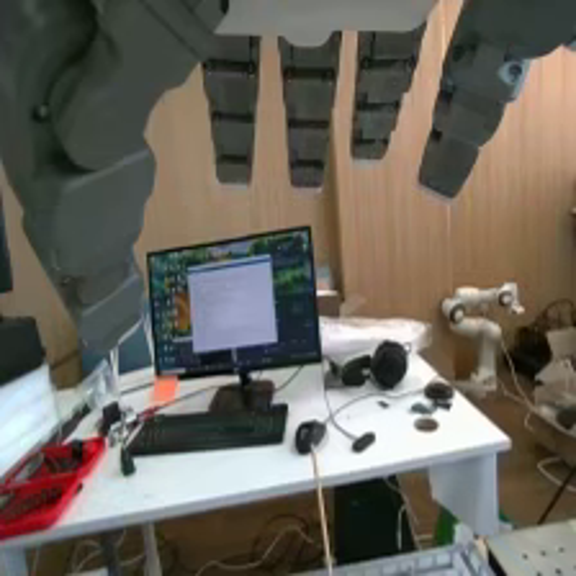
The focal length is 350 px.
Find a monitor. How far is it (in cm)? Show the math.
Location: (243, 307)
Edges: (153, 314), (315, 301)
Span in pixels = sqrt((315 - 153)**2 + (314 - 301)**2) = 163 px
Actual span ~ 53.1 cm
Distance = focal length * actual span / span in pixels = 350 * 53.1 / 163 = 114.0 cm
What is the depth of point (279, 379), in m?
1.25
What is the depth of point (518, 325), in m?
2.93
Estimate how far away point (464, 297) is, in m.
2.57
